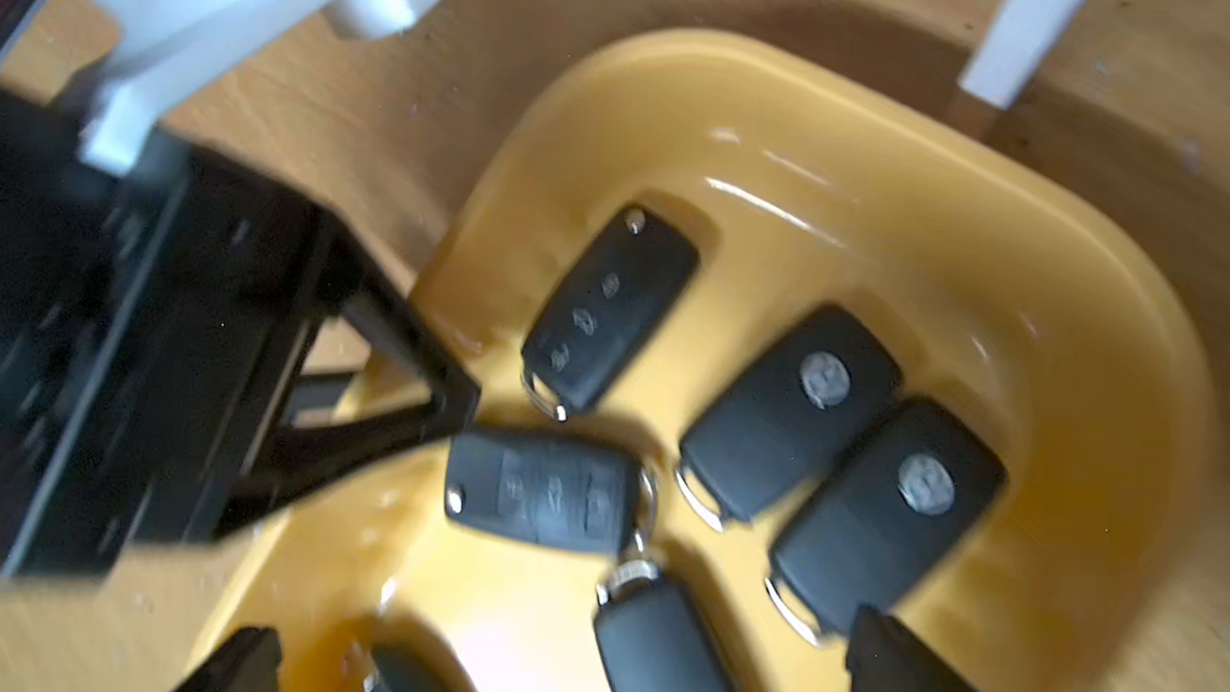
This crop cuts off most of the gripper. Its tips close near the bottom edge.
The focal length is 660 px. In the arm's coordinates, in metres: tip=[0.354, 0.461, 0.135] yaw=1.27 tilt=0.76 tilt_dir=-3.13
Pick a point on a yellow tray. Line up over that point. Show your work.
Yellow tray: at (829, 196)
Where the gripper would land: (658, 553)
Gap right in the image ≈ 0.057 m
Gap up in the image ≈ 0.097 m
Image right, in the arm's axes = (cos(yaw), sin(yaw)) = (cos(1.27), sin(1.27)) = (0.296, 0.955)
Image up, in the arm's axes = (-sin(yaw), cos(yaw)) = (-0.955, 0.296)
Move = gap right · image right + gap up · image up = 0.057 · (0.296, 0.955) + 0.097 · (-0.955, 0.296) = (-0.076, 0.083) m
Target = tip + move = (0.354, 0.461) + (-0.076, 0.083) = (0.278, 0.544) m
Length of the move = √((-0.076)² + 0.083²) = 0.113 m
Lined up before moving (within 0.02 m)? 0.113 ≥ 0.02, so no
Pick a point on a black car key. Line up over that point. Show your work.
Black car key: at (612, 299)
Where the gripper would land: (658, 553)
Gap right in the image ≈ -0.010 m
Gap up in the image ≈ 0.072 m
Image right, in the arm's axes = (cos(yaw), sin(yaw)) = (cos(1.27), sin(1.27)) = (0.296, 0.955)
Image up, in the arm's axes = (-sin(yaw), cos(yaw)) = (-0.955, 0.296)
Move = gap right · image right + gap up · image up = -0.010 · (0.296, 0.955) + 0.072 · (-0.955, 0.296) = (-0.072, 0.012) m
Target = tip + move = (0.354, 0.461) + (-0.072, 0.012) = (0.282, 0.473) m
Length of the move = √((-0.072)² + 0.012²) = 0.073 m
Lined up before moving (within 0.02 m)? 0.073 ≥ 0.02, so no
